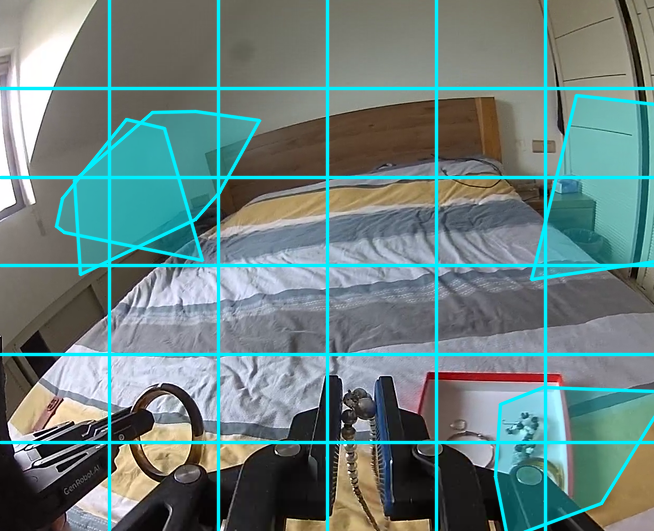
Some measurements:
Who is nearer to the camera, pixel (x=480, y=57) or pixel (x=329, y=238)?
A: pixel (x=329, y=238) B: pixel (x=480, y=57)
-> A: pixel (x=329, y=238)
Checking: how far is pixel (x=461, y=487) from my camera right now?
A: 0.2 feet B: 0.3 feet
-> A: 0.2 feet
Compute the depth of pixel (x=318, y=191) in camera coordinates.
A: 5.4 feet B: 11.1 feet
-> A: 5.4 feet
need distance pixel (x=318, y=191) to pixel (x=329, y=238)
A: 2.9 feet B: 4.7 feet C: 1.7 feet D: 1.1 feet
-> C: 1.7 feet
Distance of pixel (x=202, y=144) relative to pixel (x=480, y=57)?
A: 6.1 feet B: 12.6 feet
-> A: 6.1 feet
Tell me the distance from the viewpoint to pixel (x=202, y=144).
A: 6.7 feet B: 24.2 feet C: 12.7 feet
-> A: 6.7 feet
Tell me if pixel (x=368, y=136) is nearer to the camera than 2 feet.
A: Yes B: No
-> B: No
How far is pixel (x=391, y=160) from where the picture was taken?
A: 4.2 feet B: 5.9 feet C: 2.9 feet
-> B: 5.9 feet
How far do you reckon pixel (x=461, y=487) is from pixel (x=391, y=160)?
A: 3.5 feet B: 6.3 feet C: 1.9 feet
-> B: 6.3 feet
